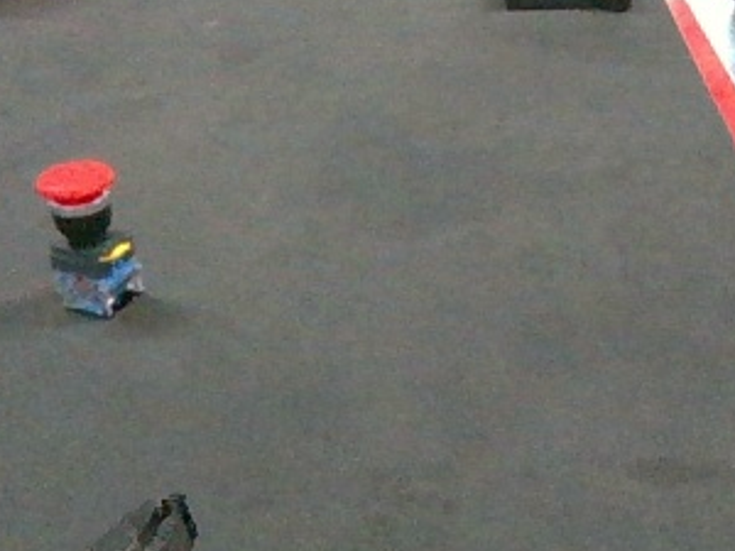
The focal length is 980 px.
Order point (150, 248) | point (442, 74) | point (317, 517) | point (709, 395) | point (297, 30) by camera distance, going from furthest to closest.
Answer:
point (297, 30) > point (442, 74) > point (150, 248) > point (709, 395) > point (317, 517)

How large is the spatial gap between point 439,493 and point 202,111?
0.527m

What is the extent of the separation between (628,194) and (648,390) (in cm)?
23.6

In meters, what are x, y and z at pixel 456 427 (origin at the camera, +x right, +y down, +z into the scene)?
(0.042, 0.072, 0.459)

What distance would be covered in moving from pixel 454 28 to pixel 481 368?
2.048 ft

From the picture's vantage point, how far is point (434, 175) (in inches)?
28.41

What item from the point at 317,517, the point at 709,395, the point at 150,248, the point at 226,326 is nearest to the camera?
the point at 317,517

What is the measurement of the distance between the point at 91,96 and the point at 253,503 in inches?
22.65

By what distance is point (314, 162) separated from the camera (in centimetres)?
75.4

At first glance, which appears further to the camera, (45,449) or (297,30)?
(297,30)

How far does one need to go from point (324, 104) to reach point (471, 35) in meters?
0.237

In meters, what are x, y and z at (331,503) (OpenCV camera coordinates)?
(-0.015, 0.097, 0.421)

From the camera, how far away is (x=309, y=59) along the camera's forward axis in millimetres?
968

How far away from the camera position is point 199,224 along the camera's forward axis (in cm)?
66.4

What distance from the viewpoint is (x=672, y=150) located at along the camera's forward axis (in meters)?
0.746

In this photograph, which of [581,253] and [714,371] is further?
[581,253]

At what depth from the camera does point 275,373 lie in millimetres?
507

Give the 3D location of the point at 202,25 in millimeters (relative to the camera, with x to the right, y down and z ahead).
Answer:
(-172, -264, 1080)

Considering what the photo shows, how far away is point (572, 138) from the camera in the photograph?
774 mm

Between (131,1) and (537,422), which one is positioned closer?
(537,422)

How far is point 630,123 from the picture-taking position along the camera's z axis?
2.610 feet

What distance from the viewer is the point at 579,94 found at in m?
0.858

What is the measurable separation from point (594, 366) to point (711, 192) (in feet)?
0.800
